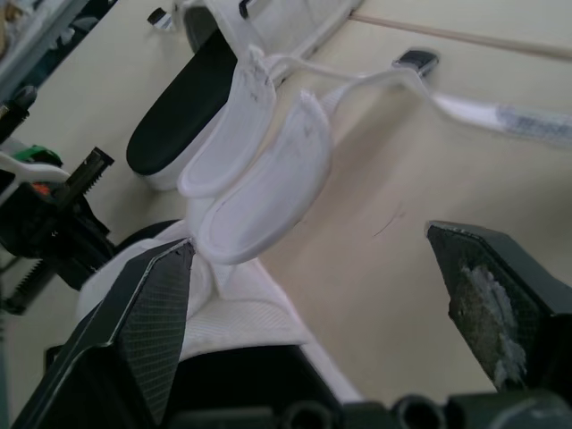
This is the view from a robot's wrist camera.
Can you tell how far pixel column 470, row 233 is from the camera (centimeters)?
approx. 8.1 centimeters
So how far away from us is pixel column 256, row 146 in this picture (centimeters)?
approx. 19.5 centimeters
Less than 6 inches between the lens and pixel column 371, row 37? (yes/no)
no
